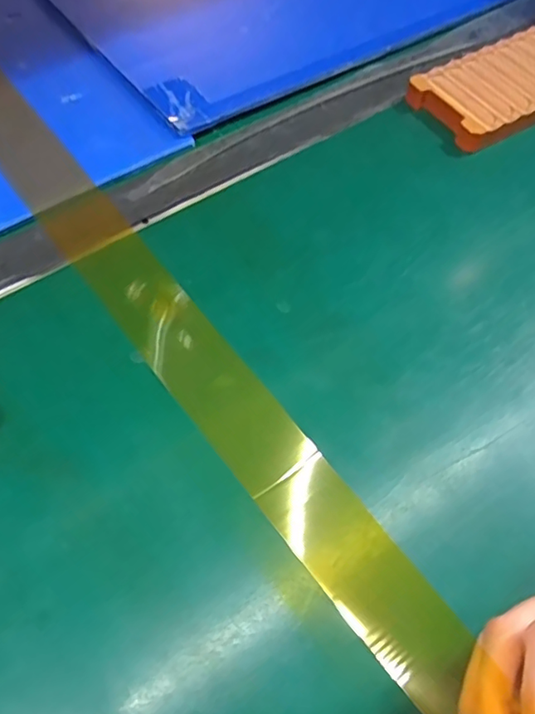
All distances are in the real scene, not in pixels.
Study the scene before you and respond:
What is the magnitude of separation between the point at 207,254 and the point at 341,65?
209mm

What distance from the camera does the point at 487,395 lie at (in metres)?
0.283

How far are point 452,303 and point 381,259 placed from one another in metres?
0.051

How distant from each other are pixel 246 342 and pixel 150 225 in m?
0.113

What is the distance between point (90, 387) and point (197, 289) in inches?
3.42

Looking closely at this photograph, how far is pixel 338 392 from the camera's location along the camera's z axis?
288 millimetres

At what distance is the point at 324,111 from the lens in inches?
16.51

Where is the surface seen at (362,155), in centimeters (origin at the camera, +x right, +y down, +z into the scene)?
(6.6, -13.6, 39.5)

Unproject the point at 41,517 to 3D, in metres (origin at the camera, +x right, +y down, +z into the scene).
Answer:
(-0.109, 0.078, 0.250)

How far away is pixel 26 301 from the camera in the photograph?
0.316 metres

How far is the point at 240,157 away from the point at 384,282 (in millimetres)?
141

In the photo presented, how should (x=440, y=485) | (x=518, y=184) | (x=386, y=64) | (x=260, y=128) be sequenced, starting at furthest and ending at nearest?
1. (x=386, y=64)
2. (x=260, y=128)
3. (x=518, y=184)
4. (x=440, y=485)

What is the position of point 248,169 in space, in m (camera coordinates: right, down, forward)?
(-0.013, -0.123, 0.384)

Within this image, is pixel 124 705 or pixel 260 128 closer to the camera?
pixel 124 705

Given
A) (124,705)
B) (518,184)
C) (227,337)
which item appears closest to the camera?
(124,705)

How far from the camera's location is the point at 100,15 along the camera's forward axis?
1.606 feet

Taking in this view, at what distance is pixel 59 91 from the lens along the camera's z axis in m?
0.437

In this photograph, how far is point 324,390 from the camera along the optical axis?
288mm

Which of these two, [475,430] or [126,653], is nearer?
[126,653]

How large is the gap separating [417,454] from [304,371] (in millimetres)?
74

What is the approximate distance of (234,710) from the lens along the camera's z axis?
20.3 cm

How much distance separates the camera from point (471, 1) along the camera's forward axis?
487 millimetres

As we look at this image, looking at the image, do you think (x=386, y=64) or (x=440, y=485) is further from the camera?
(x=386, y=64)
